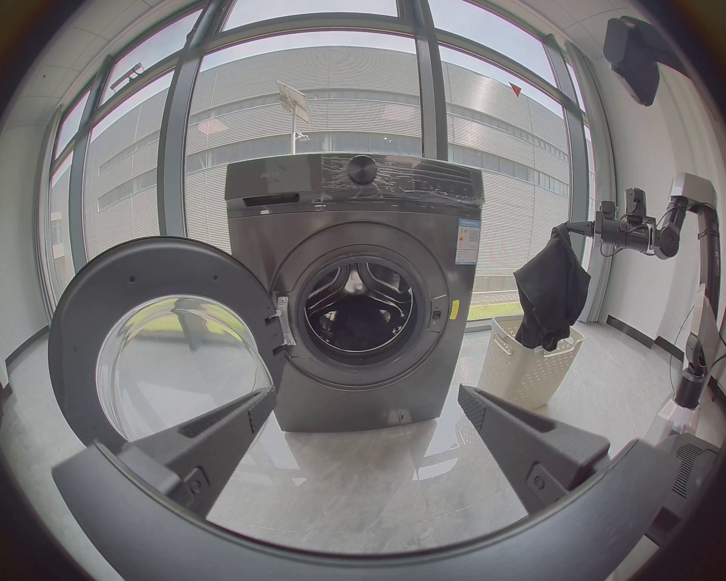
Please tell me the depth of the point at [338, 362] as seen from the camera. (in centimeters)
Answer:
Around 50.4 centimeters.
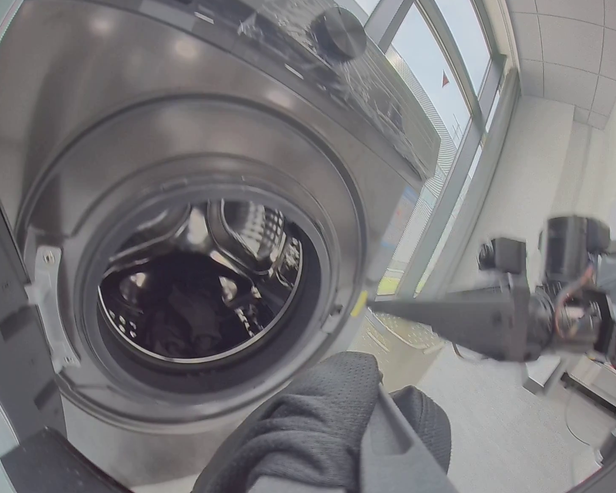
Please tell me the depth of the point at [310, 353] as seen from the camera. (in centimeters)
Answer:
Around 37.7 centimeters.
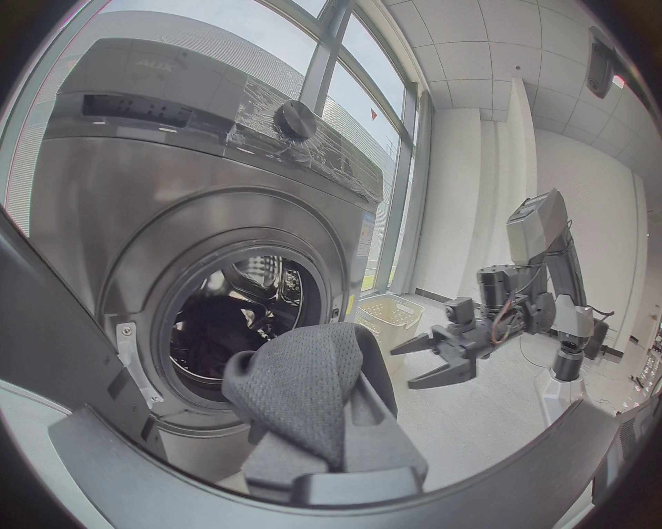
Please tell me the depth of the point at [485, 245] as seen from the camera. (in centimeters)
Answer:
Around 179.1 centimeters.
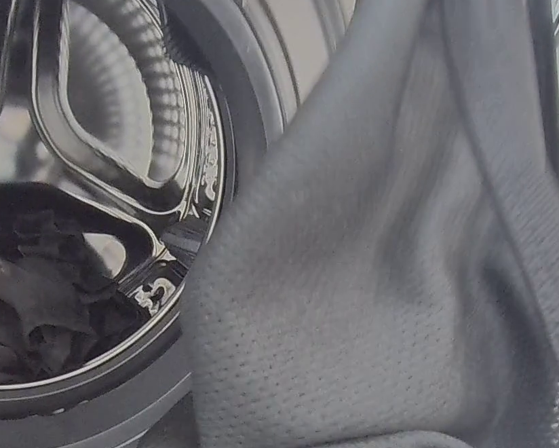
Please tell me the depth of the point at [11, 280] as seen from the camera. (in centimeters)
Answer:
Around 27.8 centimeters.
